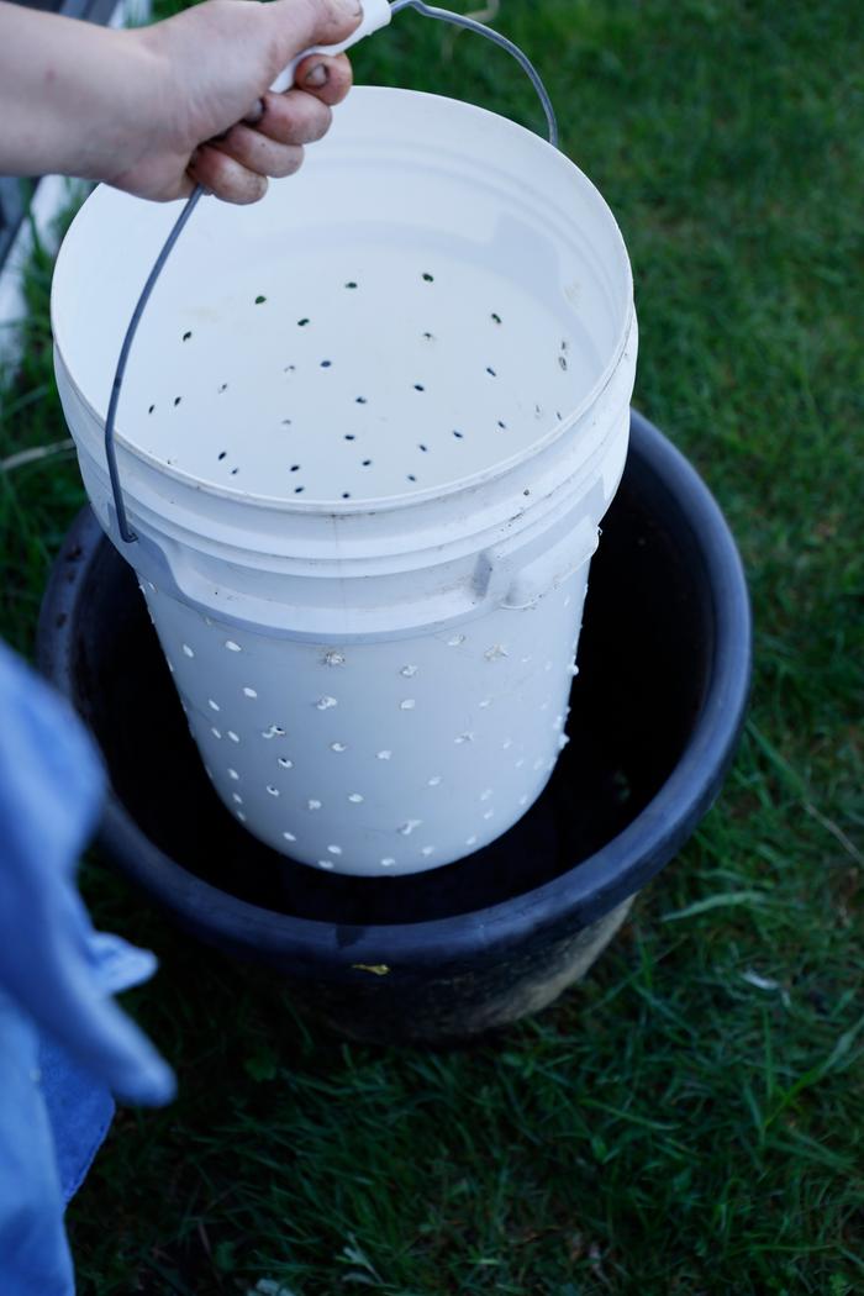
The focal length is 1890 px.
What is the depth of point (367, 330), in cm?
112.6
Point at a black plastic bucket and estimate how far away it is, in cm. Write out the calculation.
Position in the image: (495, 890)
Endpoints: (111, 859), (743, 709)
Size in pixels = √((743 - 111)² + (859 - 709)²) = 650 px
True size ≈ 38.7 cm
Depth = focal length · true size / size in pixels = 1890 · 38.7 / 650 = 112.5 cm
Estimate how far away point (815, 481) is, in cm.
148.6
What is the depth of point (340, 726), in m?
0.956
